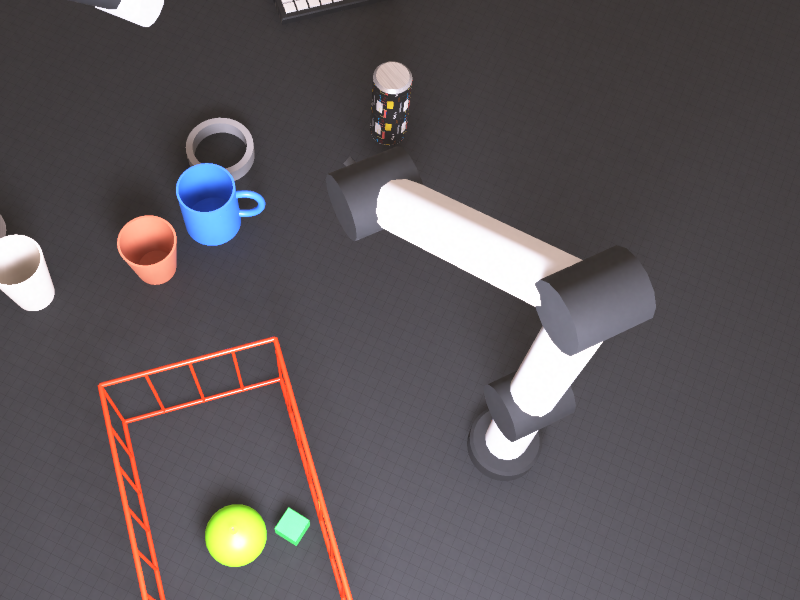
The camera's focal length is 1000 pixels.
Operator: How far into the scene is the cup at pixel x=149, y=248, counting from the camera?
Robot: I'd say 1.35 meters.
Operator: ok so the block at pixel x=292, y=526 and pixel x=392, y=121, which one is further away from the camera in this shot
Robot: Looks like pixel x=392, y=121.
Operator: Please verify whether the lens is less than 0.77 meters from pixel x=681, y=285.
Robot: No.
Operator: Where along the depth axis is the mug at pixel x=208, y=196, counting from the camera?
Robot: 1.39 meters from the camera.
Operator: Q: distance between the block at pixel x=292, y=526 and the mug at pixel x=208, y=196?
Robot: Looks like 0.48 meters.
Operator: Depth-wise, which is further back, pixel x=554, y=269 or pixel x=441, y=349?
Robot: The more distant is pixel x=441, y=349.
Operator: Checking: how far is pixel x=205, y=187 from my camera right now?
Robot: Maybe 1.37 meters.
Operator: please estimate depth for pixel x=165, y=360
Robot: Its depth is about 1.30 meters.
